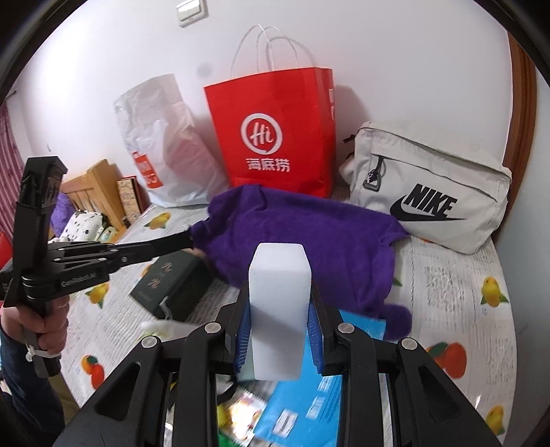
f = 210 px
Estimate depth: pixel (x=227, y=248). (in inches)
14.6 inches
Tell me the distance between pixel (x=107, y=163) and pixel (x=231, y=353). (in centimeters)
106.0 centimeters
